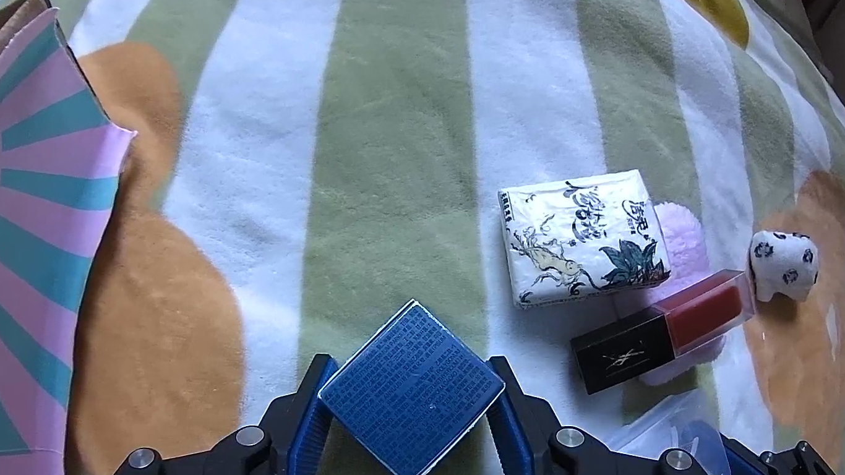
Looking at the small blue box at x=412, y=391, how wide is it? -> about 4 cm
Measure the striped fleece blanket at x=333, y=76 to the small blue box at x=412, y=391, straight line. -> about 13 cm
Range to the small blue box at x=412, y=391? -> about 10 cm
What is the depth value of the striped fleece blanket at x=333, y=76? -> about 14 cm
